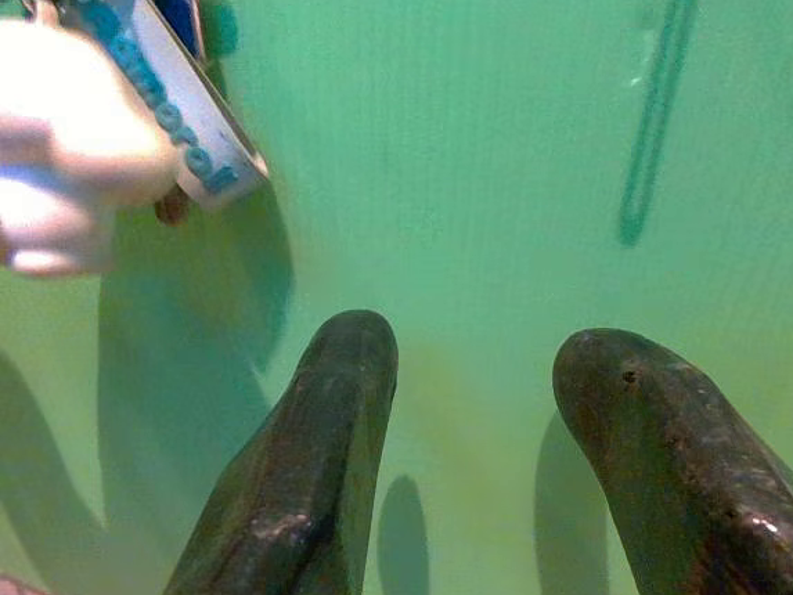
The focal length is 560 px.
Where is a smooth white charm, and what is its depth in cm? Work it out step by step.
Position in the image: (87, 152)
Edge pixels: (89, 39), (89, 271)
Span in pixels = 271 - 39 = 232 px
Actual span ~ 3.9 cm
Distance from the camera = focal length * actual span / span in pixels = 560 * 3.9 / 232 = 9.4 cm
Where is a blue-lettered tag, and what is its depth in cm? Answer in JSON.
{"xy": [223, 169], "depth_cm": 10.2}
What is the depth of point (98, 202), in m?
0.09
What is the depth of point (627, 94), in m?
0.10
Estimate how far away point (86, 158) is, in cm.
8.8
